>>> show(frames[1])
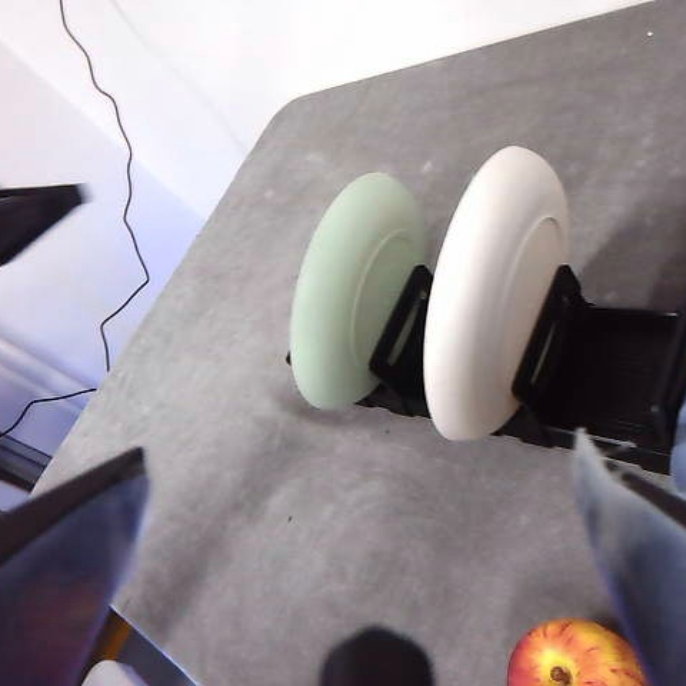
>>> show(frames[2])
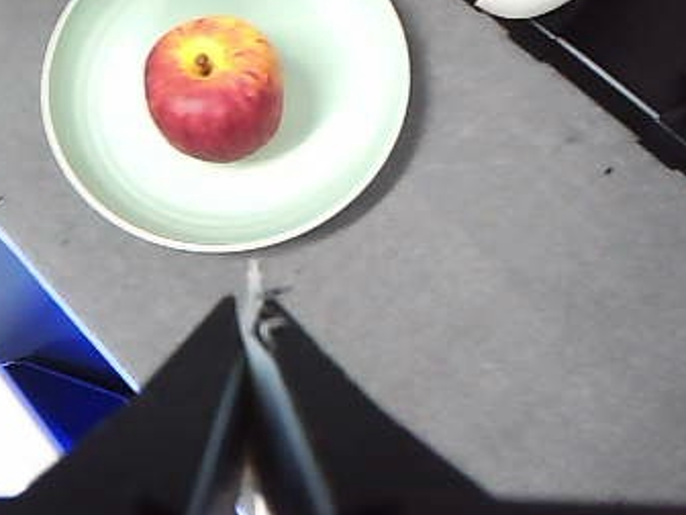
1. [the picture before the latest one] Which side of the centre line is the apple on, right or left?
Right
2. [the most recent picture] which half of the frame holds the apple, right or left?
Left
